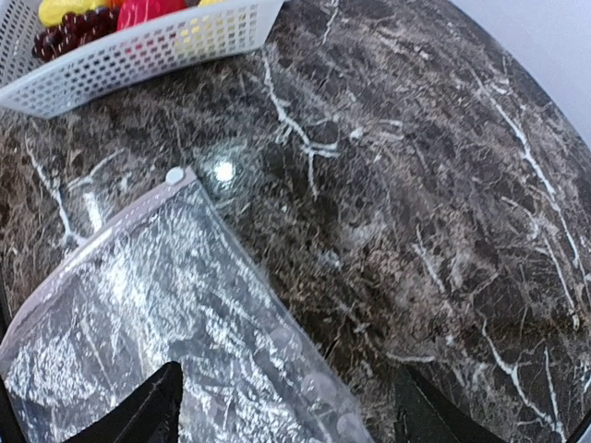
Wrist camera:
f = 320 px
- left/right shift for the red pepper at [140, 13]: Left: 151mm
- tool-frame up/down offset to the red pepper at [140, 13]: Up: 172mm
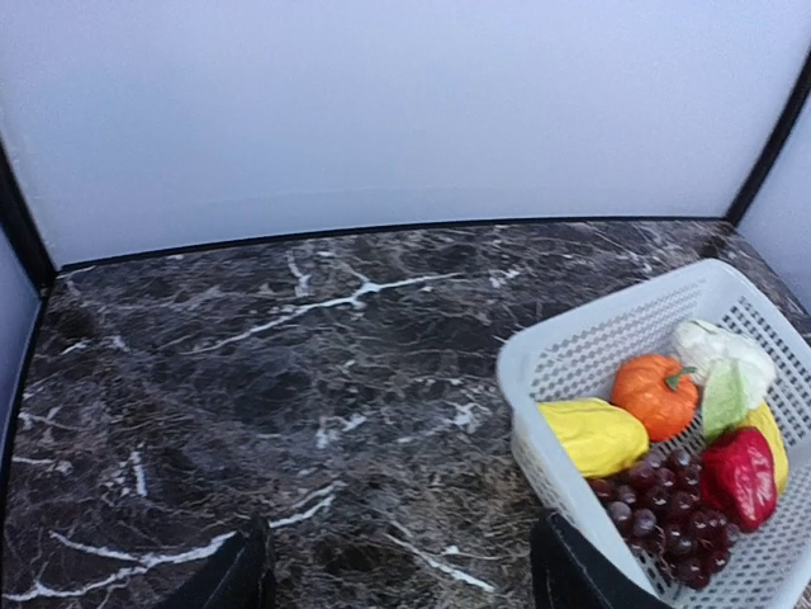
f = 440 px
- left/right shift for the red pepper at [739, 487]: Right: 272mm
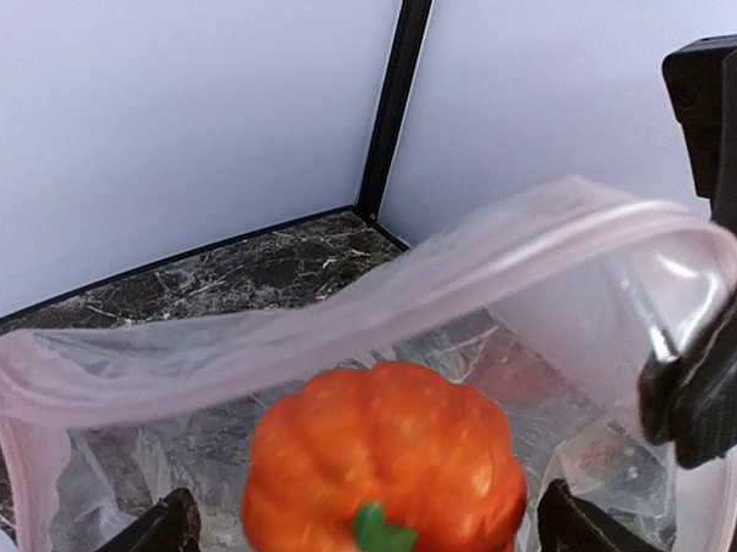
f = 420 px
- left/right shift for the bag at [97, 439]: Left: 232mm
